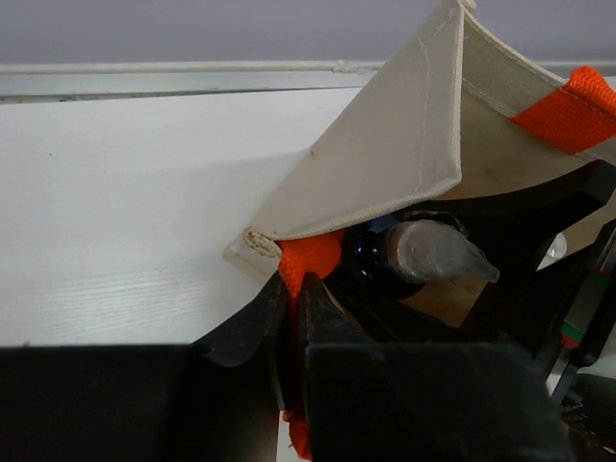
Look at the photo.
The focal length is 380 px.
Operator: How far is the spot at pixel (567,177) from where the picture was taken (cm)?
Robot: 16.1 cm, roughly.
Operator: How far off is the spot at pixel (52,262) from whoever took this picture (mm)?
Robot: Depth: 320 mm.
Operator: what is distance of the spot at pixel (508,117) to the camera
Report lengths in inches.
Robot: Maybe 6.4 in.
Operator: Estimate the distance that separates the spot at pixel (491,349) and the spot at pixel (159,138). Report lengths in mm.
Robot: Roughly 372 mm in a straight line.
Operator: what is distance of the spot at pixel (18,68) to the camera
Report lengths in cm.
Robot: I'd say 33.7 cm.
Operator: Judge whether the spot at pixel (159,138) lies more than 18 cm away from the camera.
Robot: yes
